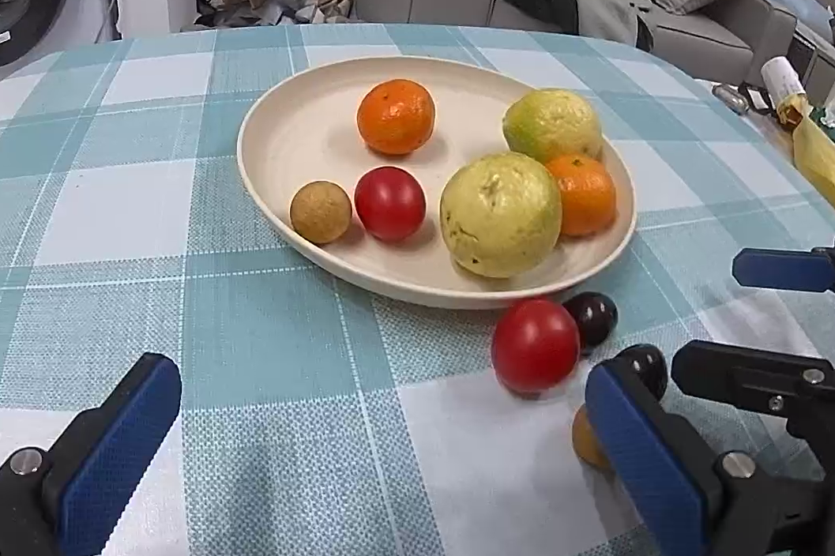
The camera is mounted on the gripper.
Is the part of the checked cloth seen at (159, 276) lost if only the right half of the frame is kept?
Yes.
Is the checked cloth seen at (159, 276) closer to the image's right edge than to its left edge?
No.
